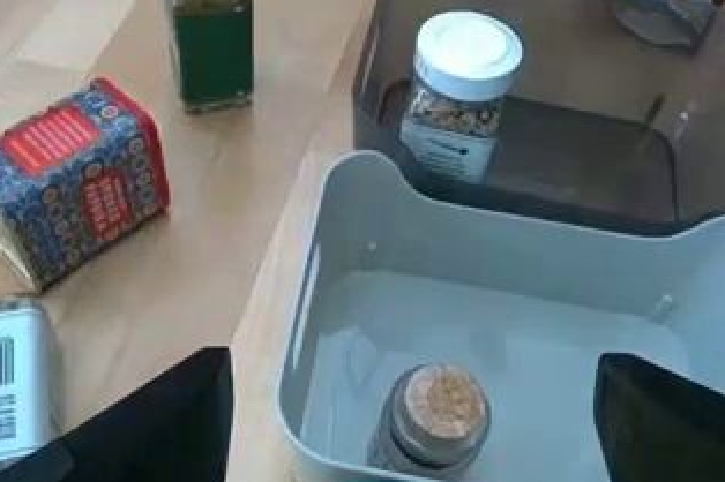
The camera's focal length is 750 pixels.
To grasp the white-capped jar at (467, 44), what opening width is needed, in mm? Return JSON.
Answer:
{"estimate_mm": 40}
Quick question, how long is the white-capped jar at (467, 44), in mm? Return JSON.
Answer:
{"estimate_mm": 71}
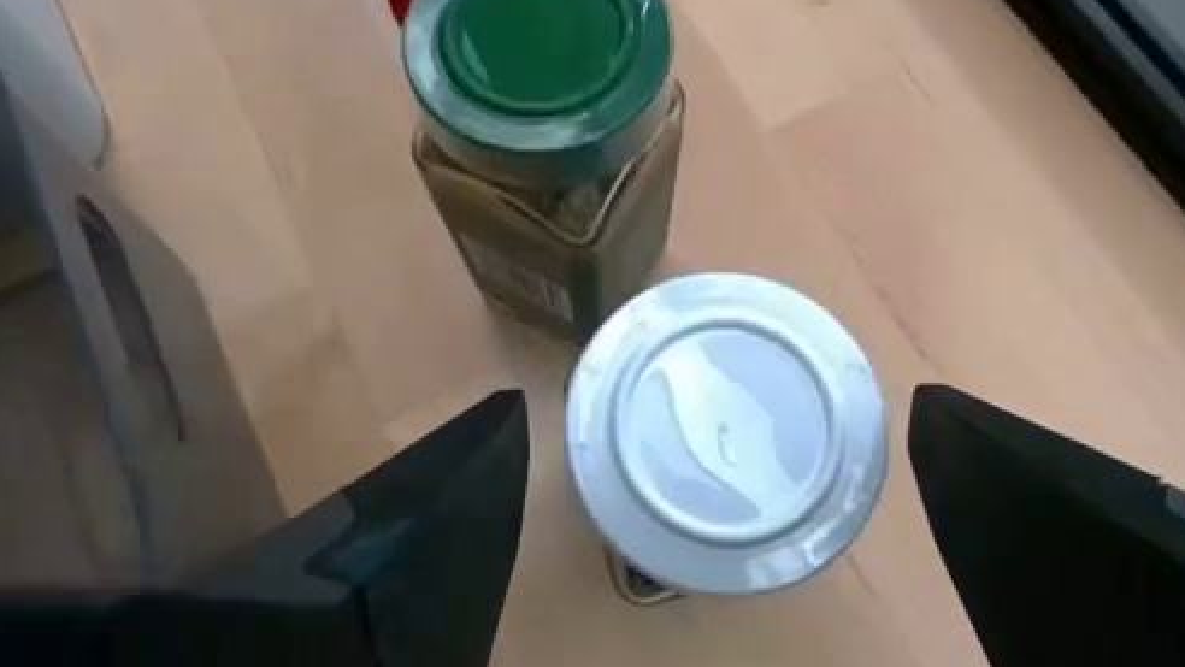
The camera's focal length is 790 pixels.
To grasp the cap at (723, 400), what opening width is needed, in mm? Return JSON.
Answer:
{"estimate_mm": 46}
